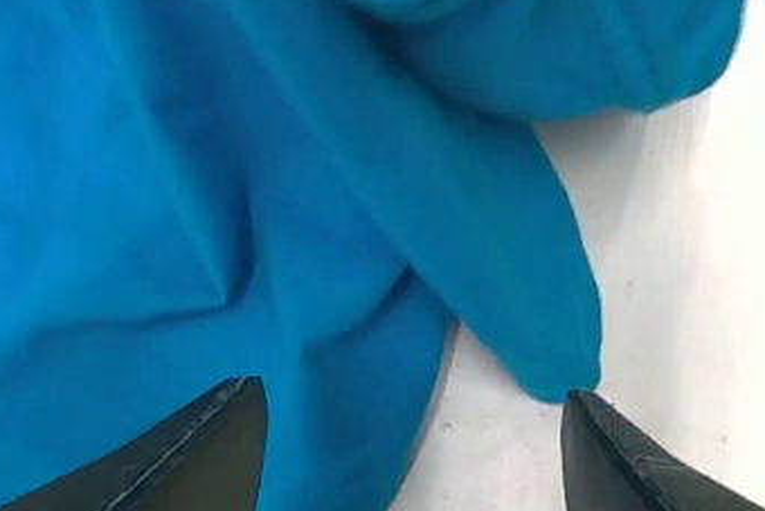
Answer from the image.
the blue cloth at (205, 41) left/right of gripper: left
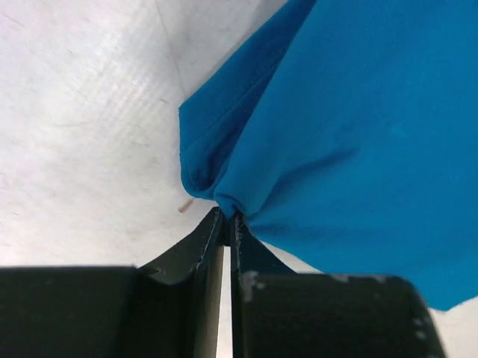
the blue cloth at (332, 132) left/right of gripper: right
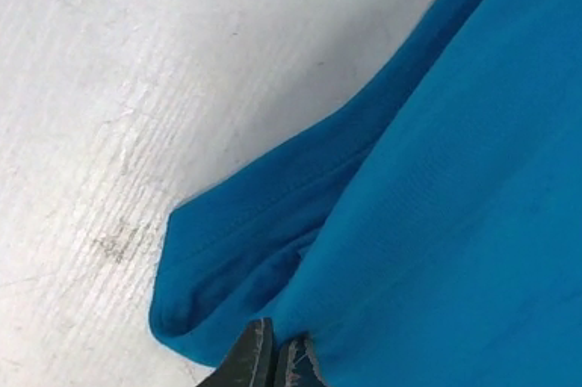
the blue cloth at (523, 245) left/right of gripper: right
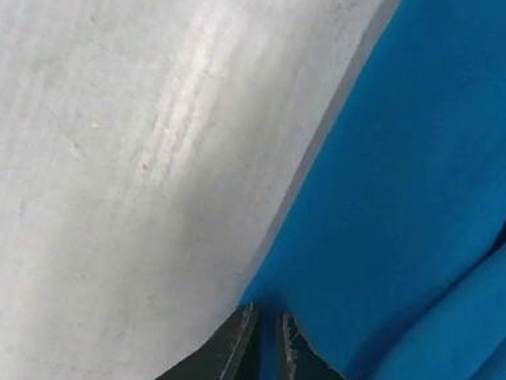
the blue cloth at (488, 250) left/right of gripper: right
